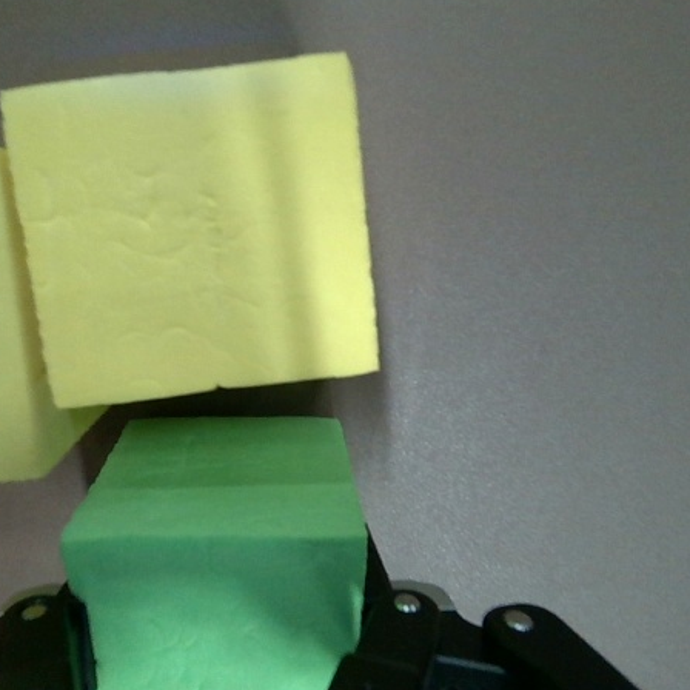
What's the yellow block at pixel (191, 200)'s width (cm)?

6.2 centimetres

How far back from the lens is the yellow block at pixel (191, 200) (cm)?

Roughly 10.8 centimetres from the viewpoint.

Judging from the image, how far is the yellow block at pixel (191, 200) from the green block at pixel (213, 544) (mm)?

My estimate is 63 millimetres.

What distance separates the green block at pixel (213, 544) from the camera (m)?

The green block at pixel (213, 544) sits about 0.110 metres away.

